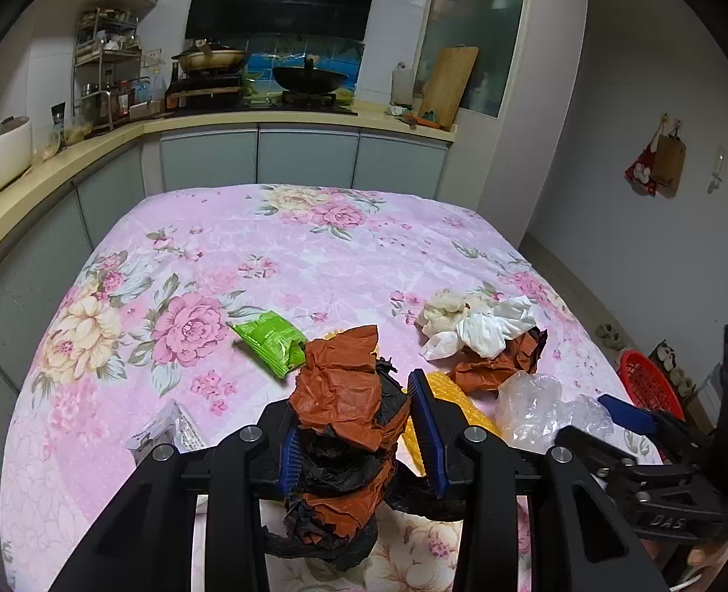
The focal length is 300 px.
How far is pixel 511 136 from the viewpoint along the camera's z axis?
32.45 inches

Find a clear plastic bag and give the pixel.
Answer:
[543,410]

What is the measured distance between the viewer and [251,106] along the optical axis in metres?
0.906

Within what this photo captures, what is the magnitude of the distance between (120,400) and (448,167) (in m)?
1.264

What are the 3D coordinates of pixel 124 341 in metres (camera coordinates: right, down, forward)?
(-0.212, 0.038, 0.198)

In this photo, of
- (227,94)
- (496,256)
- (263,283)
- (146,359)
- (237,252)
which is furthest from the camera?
(227,94)

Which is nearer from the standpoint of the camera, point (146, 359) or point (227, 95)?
point (146, 359)

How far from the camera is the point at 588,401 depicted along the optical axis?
0.156 meters

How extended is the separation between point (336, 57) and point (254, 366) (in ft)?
5.198

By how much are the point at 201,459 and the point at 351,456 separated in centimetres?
4.6

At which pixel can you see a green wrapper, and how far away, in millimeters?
(271, 342), 206 millimeters

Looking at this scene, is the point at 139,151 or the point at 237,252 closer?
the point at 237,252

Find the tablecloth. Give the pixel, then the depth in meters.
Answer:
(263,255), 0.322 meters

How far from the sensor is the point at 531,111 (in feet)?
2.510

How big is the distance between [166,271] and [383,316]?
0.236 m

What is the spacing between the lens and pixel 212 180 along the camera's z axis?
0.920 metres

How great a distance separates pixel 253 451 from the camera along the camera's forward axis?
6.6 centimetres

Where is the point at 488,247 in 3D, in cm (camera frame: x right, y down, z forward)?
(20.3, -8.0, 45.2)

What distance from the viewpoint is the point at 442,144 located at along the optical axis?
107.6 centimetres

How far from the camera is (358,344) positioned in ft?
0.336
